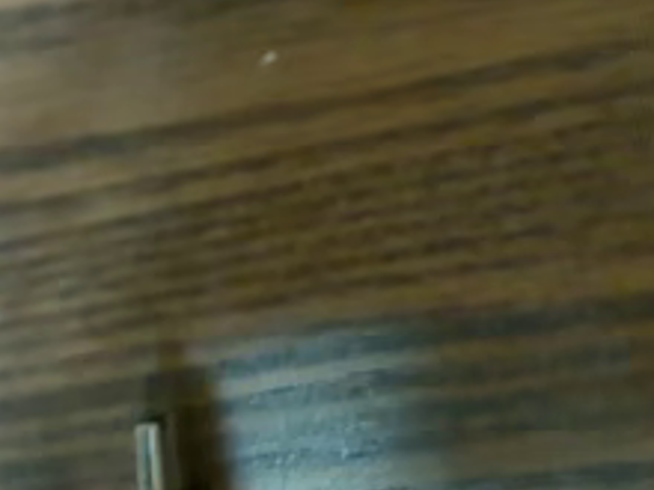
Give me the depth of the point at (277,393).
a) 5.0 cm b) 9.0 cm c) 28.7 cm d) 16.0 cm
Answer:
b) 9.0 cm
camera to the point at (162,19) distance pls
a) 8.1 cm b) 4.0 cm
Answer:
a) 8.1 cm
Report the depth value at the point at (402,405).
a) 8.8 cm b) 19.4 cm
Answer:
a) 8.8 cm
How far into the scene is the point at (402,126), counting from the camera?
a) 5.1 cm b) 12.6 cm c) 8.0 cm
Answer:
c) 8.0 cm
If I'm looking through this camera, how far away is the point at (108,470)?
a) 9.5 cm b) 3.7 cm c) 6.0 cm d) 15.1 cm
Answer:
a) 9.5 cm
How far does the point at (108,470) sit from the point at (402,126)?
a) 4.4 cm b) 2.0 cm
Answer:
a) 4.4 cm
